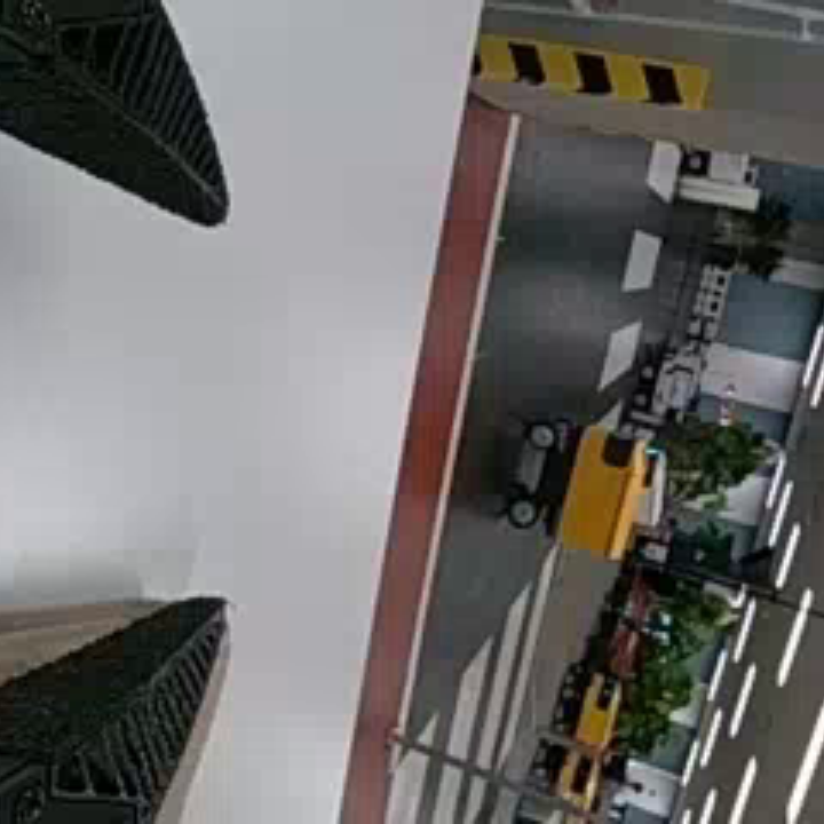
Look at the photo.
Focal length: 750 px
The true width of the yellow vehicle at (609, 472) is 0.4 meters.
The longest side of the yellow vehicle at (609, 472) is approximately 0.7 meters.
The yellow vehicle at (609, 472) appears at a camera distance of 4.4 meters.
